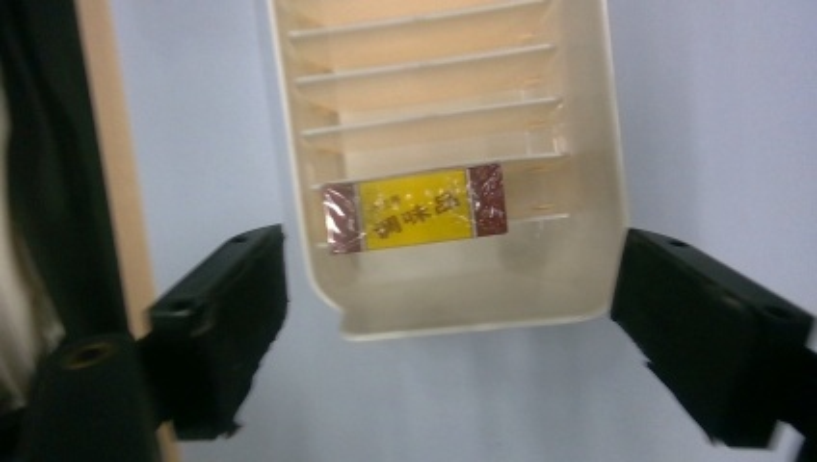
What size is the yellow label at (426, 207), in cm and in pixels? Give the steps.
Physical size ~ 3.4 cm
Edges: (363, 216), (468, 202)
Size in pixels = sqrt((468 - 363)**2 + (216 - 202)**2) = 106 px
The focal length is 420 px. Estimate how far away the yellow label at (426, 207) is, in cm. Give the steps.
Distance from the camera = focal length * physical size / size in pixels = 420 * 3.4 / 106 = 13.5 cm
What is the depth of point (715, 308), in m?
0.067
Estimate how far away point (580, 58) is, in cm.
17.6
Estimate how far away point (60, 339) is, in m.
0.318
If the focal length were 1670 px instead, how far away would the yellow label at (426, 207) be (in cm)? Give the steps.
Distance from the camera = focal length * physical size / size in pixels = 1670 * 3.4 / 106 = 53.6 cm
